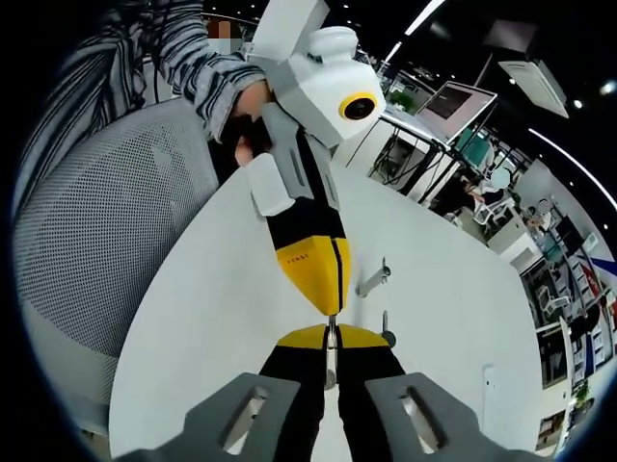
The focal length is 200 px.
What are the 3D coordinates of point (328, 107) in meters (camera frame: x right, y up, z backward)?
(0.005, 0.084, -0.114)

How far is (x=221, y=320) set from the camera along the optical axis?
0.184m

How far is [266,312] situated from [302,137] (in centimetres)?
18.0

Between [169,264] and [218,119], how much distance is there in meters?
0.174

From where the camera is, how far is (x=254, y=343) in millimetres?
182

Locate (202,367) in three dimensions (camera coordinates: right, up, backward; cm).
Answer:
(-11.6, -12.9, -14.4)

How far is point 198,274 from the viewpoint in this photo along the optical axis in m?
0.203

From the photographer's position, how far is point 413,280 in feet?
1.067

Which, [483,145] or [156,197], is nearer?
[156,197]

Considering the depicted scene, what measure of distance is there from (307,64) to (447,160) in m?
2.074

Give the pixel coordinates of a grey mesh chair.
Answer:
[88,250]

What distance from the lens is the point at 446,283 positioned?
14.07 inches

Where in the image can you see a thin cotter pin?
(331,358)

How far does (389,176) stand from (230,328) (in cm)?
257.6

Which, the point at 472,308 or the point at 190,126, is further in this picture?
the point at 472,308

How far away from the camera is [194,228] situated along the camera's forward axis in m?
0.237

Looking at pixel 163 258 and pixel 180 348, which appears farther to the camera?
pixel 163 258

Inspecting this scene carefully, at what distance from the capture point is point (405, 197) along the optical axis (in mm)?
515

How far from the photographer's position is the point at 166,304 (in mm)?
165
